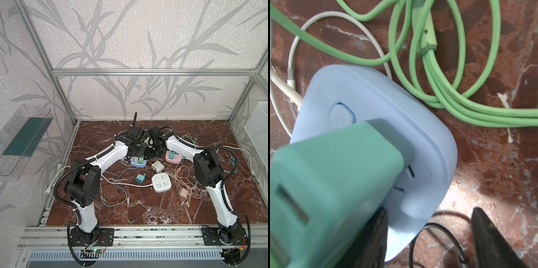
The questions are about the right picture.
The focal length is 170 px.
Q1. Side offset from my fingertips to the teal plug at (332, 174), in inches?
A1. Left by 1.1 inches

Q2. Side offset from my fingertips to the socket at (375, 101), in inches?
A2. Left by 1.0 inches

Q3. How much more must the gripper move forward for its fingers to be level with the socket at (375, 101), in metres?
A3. 0.018 metres

